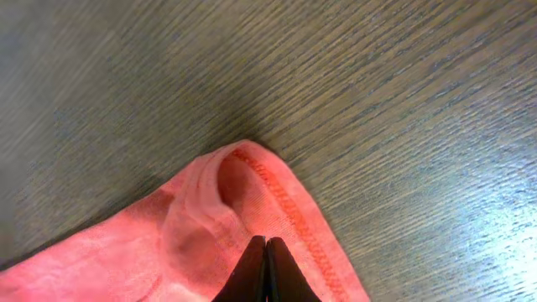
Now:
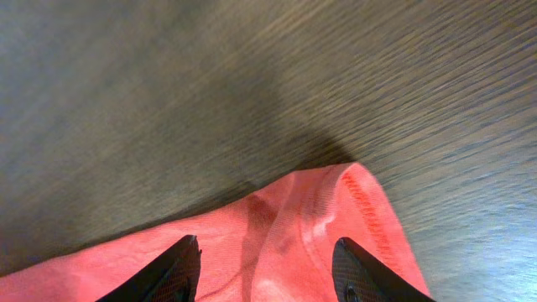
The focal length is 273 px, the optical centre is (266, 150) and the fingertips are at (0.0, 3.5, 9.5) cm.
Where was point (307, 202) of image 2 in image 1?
[191, 193]
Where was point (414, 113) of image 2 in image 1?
[313, 76]
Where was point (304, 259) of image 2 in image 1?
[215, 254]
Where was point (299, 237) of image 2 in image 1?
[204, 231]
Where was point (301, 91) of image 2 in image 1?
[190, 66]
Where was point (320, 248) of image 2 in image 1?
[234, 239]
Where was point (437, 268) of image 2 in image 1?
[360, 243]
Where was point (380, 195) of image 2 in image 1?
[287, 173]
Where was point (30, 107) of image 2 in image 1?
out of view
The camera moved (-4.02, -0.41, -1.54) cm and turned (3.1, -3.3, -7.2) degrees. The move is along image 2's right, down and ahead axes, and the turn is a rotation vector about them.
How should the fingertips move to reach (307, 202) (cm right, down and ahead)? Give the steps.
Same point in image 1: (191, 193)
Lens distortion: small
With the camera's turn undone = (191, 193) rotated by (-3.1, 3.3, 7.2) degrees = (201, 199)
Shift in x = 201 - 307 = -106 px
Pixels from centre = 201 - 266 = -65 px
Depth = (focal length · move right - pixels from centre · move ahead) / shift = (273 · (-4.02) - (-65) · (-1.54)) / (-106) = (-1097.46 - 100.1) / (-106) = -1197.56 / (-106) = 11.3 cm
Right of the camera = (x - centre x) · depth / focal length = (307 - 266) · 11.3 / 273 = 1.7 cm
Down from the camera = (y - centre y) · depth / focal length = (202 - 150) · 11.3 / 273 = 2.2 cm
From the fingertips = (right, down, depth) - fingertips = (1.7, 2.2, 11.3) - (0.0, 3.5, 9.5) = (1.7, -1.3, 1.8) cm
Between the fingers? no
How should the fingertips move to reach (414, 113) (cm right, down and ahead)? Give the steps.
Same point in image 1: (313, 76)
Lens distortion: small
With the camera's turn undone = (313, 76) rotated by (-3.1, 3.3, 7.2) degrees = (337, 98)
Shift in x = 337 - 414 = -77 px
Pixels from centre = 337 - 266 = 71 px
Depth = (focal length · move right - pixels from centre · move ahead) / shift = (273 · (-4.02) - 71 · (-1.54)) / (-77) = (-1097.46 - (-109.34)) / (-77) = -988.12 / (-77) = 12.8 cm
Right of the camera = (x - centre x) · depth / focal length = (414 - 266) · 12.8 / 273 = 6.9 cm
Down from the camera = (y - centre y) · depth / focal length = (113 - 150) · 12.8 / 273 = -1.7 cm
From the fingertips = (right, down, depth) - fingertips = (6.9, -1.7, 12.8) - (0.0, 3.5, 9.5) = (6.9, -5.2, 3.3) cm
Between the fingers? no
